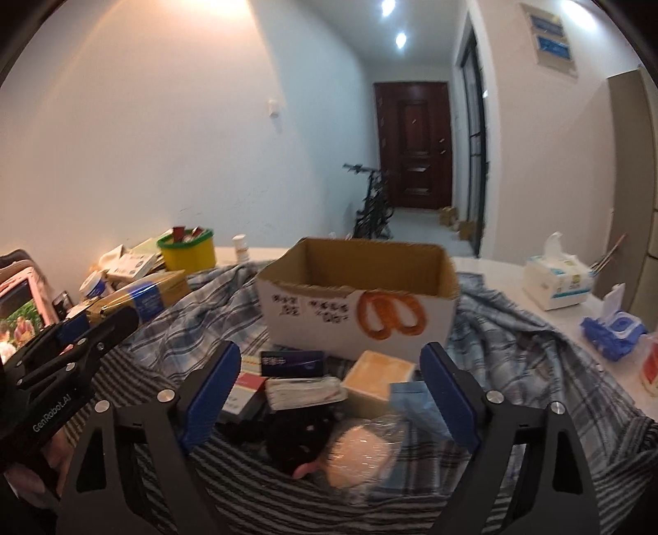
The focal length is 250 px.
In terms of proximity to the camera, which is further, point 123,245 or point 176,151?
point 176,151

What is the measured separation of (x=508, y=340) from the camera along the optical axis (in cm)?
23.7

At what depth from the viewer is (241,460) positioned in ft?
0.477

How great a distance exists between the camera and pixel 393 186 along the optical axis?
12.588ft

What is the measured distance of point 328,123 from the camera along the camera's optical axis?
1871 mm

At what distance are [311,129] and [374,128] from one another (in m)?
2.314

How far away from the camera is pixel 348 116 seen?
229.9 centimetres

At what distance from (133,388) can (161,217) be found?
2.404 feet

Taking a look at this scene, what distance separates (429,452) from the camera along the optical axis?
15.4cm

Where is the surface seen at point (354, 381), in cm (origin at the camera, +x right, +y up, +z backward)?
(2.2, -8.9, -19.8)

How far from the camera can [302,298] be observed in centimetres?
26.1

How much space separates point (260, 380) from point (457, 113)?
12.262ft

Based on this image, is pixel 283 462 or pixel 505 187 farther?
pixel 505 187

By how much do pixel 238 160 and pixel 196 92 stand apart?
392mm

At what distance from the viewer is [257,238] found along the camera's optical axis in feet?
4.118

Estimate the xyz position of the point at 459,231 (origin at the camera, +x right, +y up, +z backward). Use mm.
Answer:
(1607, 537, -2777)

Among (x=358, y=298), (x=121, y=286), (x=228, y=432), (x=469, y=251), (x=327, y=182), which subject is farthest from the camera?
(x=469, y=251)

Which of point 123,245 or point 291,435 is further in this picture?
point 123,245

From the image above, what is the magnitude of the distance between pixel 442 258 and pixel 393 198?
392.3cm

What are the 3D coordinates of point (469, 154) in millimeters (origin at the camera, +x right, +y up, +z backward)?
(1647, 1392, -2363)

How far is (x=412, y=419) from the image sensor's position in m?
0.148

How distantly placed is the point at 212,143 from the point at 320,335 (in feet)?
3.198

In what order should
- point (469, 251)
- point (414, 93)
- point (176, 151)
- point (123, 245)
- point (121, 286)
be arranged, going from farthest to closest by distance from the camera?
point (414, 93) > point (469, 251) > point (176, 151) > point (123, 245) > point (121, 286)
